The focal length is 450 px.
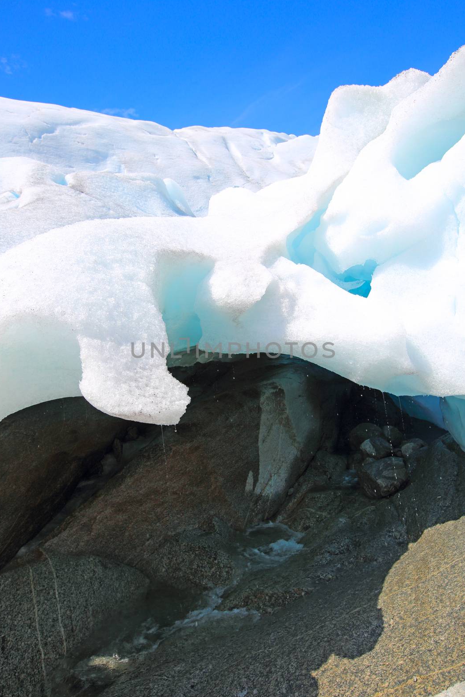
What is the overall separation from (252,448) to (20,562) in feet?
6.78

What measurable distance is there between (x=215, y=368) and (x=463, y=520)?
2.70 m

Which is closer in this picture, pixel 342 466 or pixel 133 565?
pixel 133 565

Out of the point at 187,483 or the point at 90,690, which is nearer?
the point at 90,690

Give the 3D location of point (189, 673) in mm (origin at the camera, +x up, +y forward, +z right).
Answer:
(-1807, 2527, -241)

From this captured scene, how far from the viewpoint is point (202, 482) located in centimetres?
397

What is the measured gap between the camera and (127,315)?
2482 mm

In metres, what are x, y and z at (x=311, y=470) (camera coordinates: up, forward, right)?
(-1.24, 4.64, 0.80)

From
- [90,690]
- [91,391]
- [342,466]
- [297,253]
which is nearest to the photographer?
[91,391]

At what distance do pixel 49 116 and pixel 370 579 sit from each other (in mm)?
11543

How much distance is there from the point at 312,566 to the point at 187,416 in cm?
160

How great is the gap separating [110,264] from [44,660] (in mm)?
2504

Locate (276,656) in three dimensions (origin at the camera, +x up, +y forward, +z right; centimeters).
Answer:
(-166, 245, 24)

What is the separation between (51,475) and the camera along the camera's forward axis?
363cm

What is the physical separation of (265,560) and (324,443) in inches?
63.6

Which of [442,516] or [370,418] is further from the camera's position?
[370,418]

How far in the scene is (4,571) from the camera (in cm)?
321

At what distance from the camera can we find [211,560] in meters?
3.57

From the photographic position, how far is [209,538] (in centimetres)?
377

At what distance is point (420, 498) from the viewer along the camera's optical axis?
3.67 m

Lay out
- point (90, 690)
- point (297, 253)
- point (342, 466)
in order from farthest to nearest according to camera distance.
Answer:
point (342, 466), point (297, 253), point (90, 690)

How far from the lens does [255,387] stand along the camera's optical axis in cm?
445

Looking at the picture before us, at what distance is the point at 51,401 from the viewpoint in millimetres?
3686
